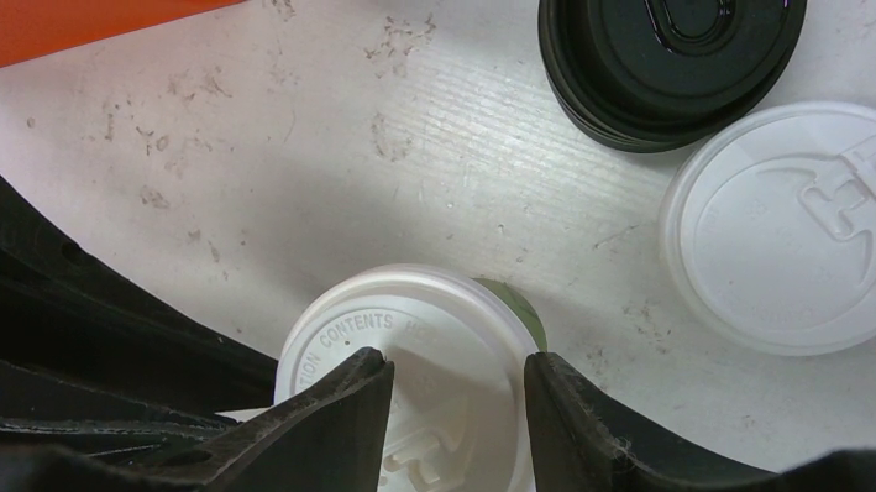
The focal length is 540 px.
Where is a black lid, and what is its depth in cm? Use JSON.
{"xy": [664, 67], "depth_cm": 17.3}
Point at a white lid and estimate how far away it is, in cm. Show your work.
Position in the image: (809, 204)
Opposite edges: (806, 103), (806, 354)
Apparent span = 354 − 103 = 251 px
True span ≈ 8.6 cm
Distance from the camera = focal length × true span ÷ apparent span = 540 × 8.6 ÷ 251 = 18.5 cm
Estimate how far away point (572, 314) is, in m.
0.256
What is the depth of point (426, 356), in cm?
14.9
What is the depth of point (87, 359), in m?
0.163
